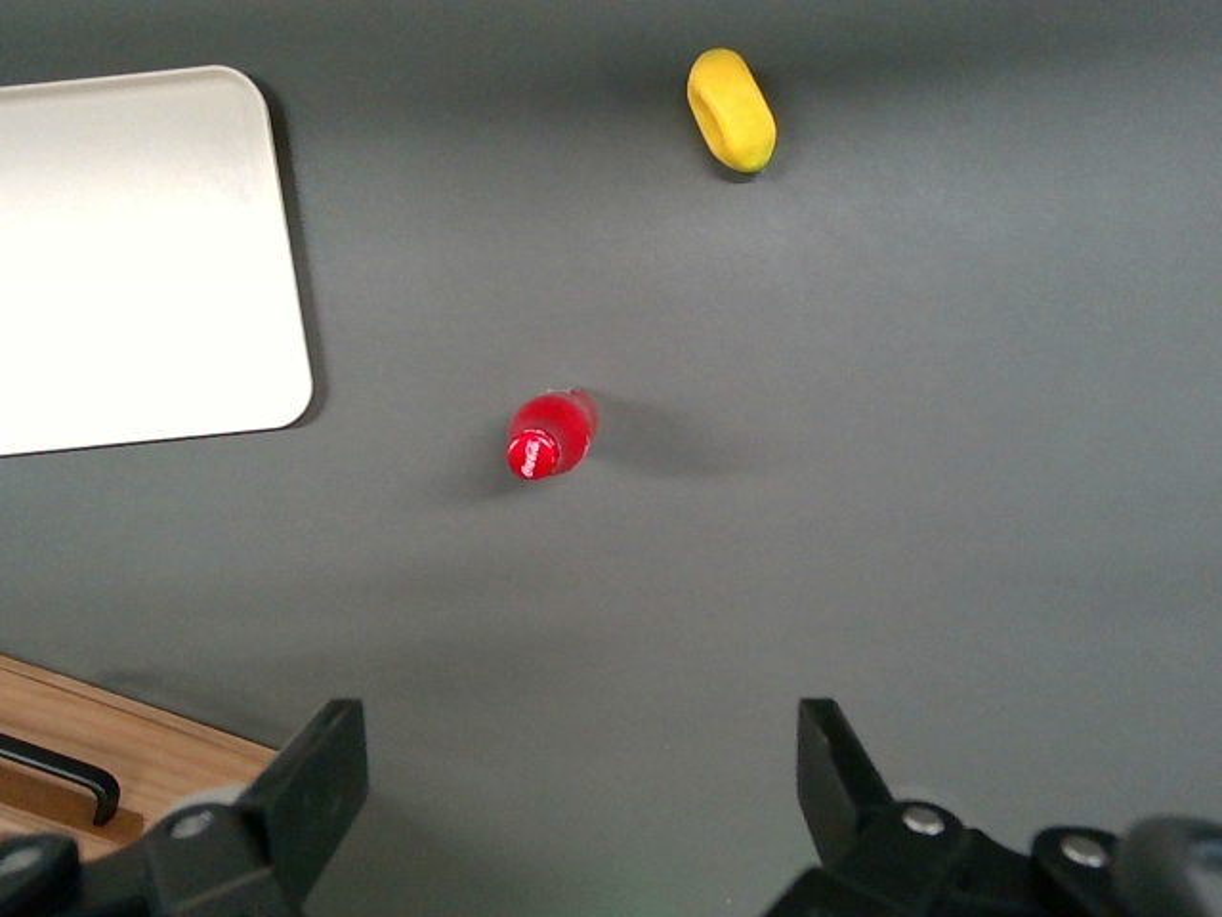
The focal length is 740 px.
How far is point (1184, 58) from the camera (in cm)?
55.5
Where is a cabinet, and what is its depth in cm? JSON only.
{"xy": [77, 746], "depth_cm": 56.1}
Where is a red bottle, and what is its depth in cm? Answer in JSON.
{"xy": [550, 432], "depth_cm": 43.5}
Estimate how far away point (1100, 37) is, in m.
0.55
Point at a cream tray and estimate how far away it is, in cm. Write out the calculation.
Location: (134, 260)
Endpoints: (123, 77), (160, 440)
Span in pixels = sqrt((160 - 123)**2 + (440 - 77)**2) = 365 px
Physical span ~ 27.7 cm
Depth = focal length * physical span / span in pixels = 740 * 27.7 / 365 = 56.2 cm
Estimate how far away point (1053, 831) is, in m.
0.10
